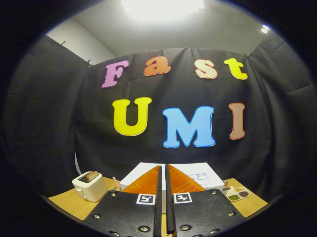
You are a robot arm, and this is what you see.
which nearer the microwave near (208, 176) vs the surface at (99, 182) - the microwave near (208, 176)
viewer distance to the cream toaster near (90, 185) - 35.1 centimetres
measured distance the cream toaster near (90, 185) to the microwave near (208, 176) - 57.2 centimetres
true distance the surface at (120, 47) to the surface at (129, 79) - 169.2 centimetres
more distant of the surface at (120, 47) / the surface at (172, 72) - the surface at (120, 47)
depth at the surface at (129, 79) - 81.0 centimetres
